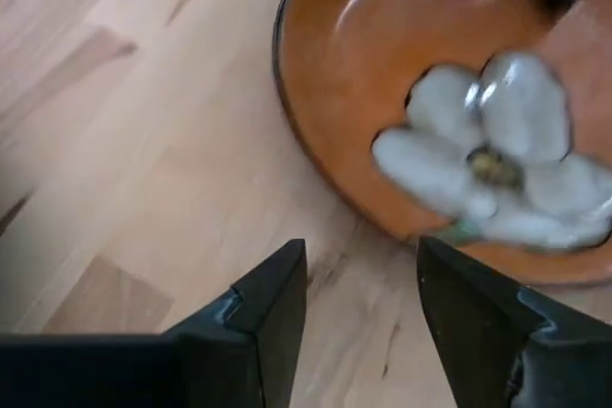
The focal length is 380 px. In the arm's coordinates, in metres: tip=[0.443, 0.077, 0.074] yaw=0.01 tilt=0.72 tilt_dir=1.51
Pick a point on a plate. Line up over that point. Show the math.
Plate: pixel (365, 35)
Where the gripper would land: (333, 288)
Offset right in the picture ~ 0.016 m
Offset up in the picture ~ 0.130 m
Picture right, in the arm's axes = (cos(yaw), sin(yaw)) = (cos(0.01), sin(0.01)) = (1.000, 0.010)
Picture up, in the arm's axes = (-sin(yaw), cos(yaw)) = (-0.010, 1.000)
Move = offset right * picture right + offset up * picture up = 0.016 * (1.000, 0.010) + 0.130 * (-0.010, 1.000) = (0.015, 0.130) m
Goal = tip + move = (0.443, 0.077) + (0.015, 0.130) = (0.458, 0.207) m
Distance to move = sqrt(0.015**2 + 0.130**2) = 0.131 m
Lined up already (within 0.02 m)? 0.131 >= 0.02, so no
